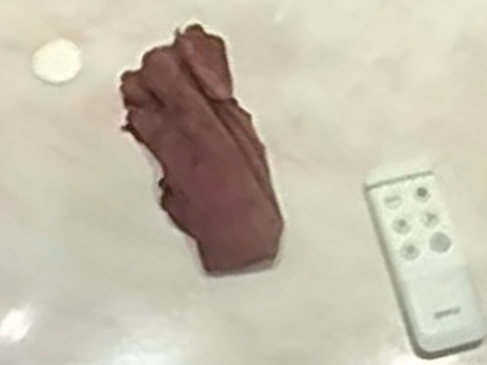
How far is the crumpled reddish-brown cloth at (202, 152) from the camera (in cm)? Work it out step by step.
Edge pixels: (160, 46), (247, 274)
Real size ≈ 15.9 cm
Apparent size = √((247 − 160)² + (274 − 46)²) = 244 px
Focal length ≈ 1150 px
Distance = focal length × real size ÷ apparent size = 1150 × 15.9 ÷ 244 = 74.9 cm
